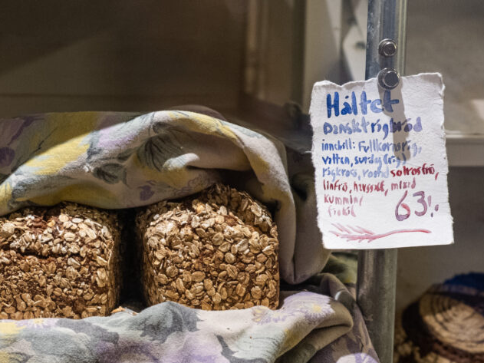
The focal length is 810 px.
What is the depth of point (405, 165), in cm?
63.6
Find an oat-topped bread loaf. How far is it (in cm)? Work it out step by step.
Pixel: (210, 252)
Endpoints: (139, 241), (276, 259)
Size in the image = √((276 - 139)² + (259 - 241)²) = 138 px
Real size ≈ 11.2 cm
Distance from the camera = focal length × real size / size in the image = 810 × 11.2 / 138 = 65.7 cm
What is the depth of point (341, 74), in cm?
80.0
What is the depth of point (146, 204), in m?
0.679
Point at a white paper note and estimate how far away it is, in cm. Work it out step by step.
Pixel: (381, 163)
Endpoints: (373, 79), (387, 248)
Size in the image = √((387 - 373)² + (248 - 79)²) = 170 px
Real size ≈ 13.3 cm
Distance from the camera = focal length × real size / size in the image = 810 × 13.3 / 170 = 63.4 cm
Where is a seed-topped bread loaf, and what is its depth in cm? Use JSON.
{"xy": [53, 263], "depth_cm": 64.5}
